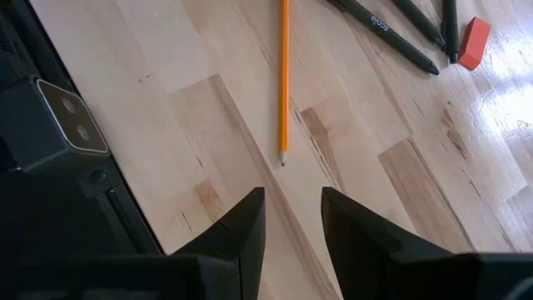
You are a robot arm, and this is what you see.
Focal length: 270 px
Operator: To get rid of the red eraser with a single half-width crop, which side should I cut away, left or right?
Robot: right
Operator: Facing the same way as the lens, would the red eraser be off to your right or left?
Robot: right
